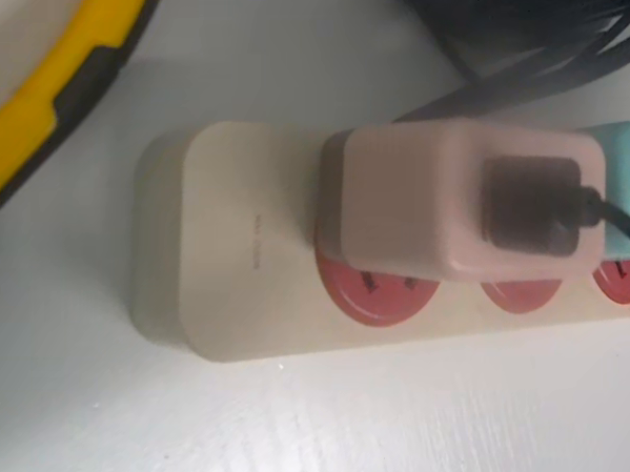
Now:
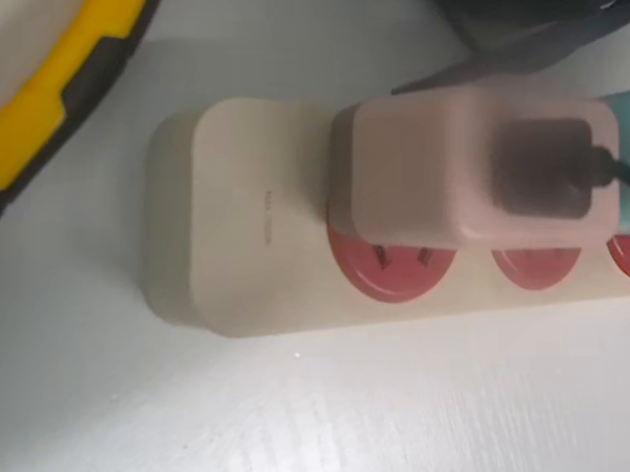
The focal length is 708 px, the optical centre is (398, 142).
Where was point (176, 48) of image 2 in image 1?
[168, 69]
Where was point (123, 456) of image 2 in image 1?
[104, 466]
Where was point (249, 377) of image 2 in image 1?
[232, 389]
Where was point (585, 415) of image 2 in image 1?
[564, 432]
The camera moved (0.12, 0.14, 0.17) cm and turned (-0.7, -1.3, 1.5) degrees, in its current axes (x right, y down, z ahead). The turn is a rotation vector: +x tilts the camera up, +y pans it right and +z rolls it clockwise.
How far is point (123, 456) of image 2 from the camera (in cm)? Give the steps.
Match in image 1: (104, 466)
Lens distortion: small, but non-square pixels can throw off triangulation
Depth by eye ≈ 15.0 cm
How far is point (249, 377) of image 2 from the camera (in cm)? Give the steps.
Match in image 1: (232, 389)
Lens distortion: small, but non-square pixels can throw off triangulation
Depth by eye ≈ 16.8 cm
